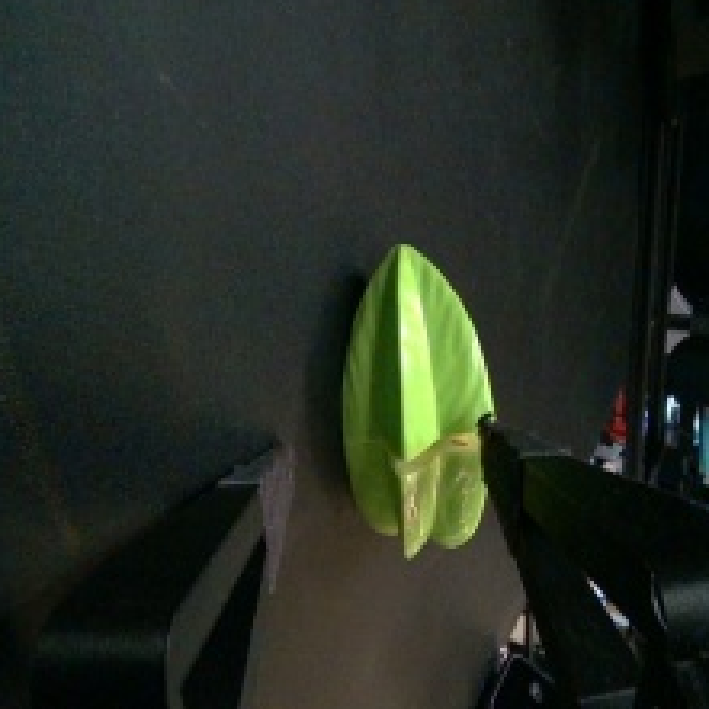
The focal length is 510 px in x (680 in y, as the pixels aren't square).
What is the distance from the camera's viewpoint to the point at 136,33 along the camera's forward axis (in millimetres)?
105

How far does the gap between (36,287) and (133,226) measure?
0.068 feet

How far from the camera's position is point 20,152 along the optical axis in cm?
9.2

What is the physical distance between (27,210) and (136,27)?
36 mm

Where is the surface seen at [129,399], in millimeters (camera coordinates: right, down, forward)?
(-48, 7, 110)

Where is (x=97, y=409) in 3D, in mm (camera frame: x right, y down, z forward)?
(-53, 9, 105)

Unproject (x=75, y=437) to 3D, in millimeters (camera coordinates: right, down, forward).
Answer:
(-56, 13, 103)

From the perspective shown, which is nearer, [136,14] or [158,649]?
[158,649]

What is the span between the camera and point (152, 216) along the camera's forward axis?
111mm

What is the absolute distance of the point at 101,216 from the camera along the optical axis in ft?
0.34

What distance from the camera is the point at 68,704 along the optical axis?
0.07 metres

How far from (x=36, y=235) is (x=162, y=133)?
0.099 feet

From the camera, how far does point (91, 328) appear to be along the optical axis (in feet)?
0.34

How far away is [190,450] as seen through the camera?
12.3 centimetres

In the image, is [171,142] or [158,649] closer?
[158,649]

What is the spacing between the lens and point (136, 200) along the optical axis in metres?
0.11

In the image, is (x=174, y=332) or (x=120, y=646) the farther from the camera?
(x=174, y=332)

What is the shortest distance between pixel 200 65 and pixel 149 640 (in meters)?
0.09

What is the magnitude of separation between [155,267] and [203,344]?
1.8cm

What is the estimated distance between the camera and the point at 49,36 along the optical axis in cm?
9.4
